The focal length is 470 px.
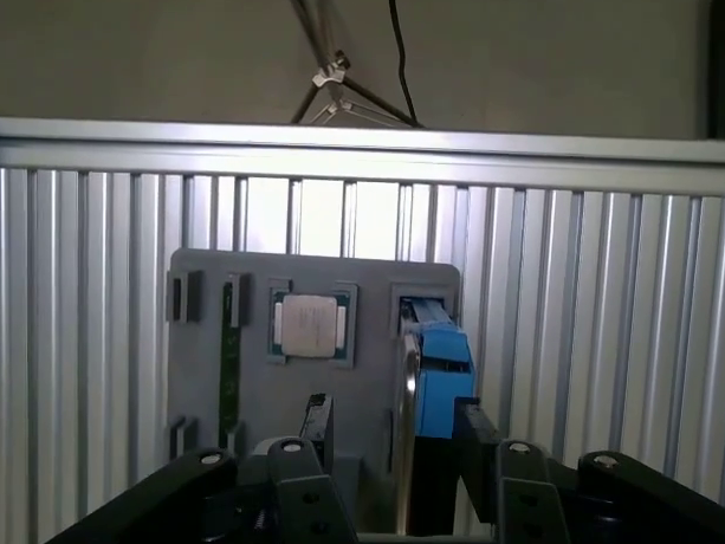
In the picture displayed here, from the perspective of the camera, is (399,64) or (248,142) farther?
(399,64)

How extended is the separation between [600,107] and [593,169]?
0.93 m

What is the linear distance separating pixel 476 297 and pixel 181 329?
211 millimetres

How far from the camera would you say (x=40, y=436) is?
1.140ft

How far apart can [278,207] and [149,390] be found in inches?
6.53

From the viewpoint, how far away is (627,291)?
32.9 centimetres

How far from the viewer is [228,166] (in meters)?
0.34

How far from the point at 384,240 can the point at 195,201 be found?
139mm

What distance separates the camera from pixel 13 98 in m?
1.18

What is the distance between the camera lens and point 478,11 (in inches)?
43.83

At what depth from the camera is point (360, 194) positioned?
0.33 meters

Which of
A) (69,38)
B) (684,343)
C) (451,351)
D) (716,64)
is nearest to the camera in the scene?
(451,351)

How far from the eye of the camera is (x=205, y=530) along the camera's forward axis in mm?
104

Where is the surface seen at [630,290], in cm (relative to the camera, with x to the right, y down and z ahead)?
(18.8, 1.3, 32.9)

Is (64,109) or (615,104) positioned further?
(64,109)

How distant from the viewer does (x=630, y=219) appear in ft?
1.08

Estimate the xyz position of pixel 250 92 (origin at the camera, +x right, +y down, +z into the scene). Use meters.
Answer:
(-0.277, -0.442, 1.149)
